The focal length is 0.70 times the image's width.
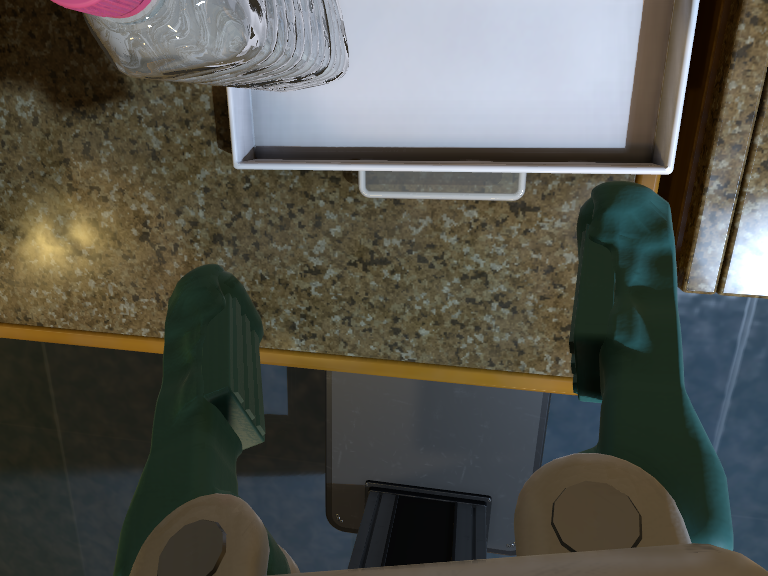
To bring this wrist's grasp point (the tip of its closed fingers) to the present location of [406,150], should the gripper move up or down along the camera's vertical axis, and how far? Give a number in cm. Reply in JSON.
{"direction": "up", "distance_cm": 8.2}

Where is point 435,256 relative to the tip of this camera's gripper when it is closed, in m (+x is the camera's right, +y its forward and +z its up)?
(0.030, 0.245, 0.016)

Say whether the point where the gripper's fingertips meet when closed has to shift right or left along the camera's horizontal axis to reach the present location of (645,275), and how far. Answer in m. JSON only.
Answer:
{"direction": "right", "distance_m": 0.038}

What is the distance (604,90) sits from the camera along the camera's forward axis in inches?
12.51

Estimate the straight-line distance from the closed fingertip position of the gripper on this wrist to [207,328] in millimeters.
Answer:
44

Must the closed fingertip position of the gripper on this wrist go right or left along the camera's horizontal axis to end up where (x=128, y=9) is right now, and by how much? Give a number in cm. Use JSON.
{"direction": "left", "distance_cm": 7.9}

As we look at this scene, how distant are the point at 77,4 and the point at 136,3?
16 mm

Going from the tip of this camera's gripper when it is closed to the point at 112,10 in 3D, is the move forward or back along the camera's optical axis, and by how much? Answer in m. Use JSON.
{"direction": "forward", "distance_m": 0.031}

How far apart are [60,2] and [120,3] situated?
15mm

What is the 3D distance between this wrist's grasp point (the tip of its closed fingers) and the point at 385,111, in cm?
24.2

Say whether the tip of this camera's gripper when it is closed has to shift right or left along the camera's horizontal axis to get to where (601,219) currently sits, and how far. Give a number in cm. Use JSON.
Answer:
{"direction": "right", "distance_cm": 3.4}

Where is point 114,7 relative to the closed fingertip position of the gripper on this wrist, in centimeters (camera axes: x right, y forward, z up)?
(-8.0, 2.9, 7.3)

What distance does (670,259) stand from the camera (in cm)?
9.1

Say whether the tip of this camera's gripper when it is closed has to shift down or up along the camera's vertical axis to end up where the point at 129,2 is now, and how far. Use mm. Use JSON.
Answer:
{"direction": "up", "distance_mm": 75}

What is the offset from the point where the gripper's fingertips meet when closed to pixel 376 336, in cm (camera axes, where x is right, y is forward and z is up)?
(-1.0, 27.0, -4.0)

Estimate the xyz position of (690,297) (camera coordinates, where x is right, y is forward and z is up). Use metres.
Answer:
(0.612, 1.092, -0.019)

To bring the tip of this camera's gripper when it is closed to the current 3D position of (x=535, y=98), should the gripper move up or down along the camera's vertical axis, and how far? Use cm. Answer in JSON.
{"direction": "up", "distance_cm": 10.7}

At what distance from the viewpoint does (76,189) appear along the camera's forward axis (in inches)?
15.59

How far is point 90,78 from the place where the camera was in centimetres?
36.9
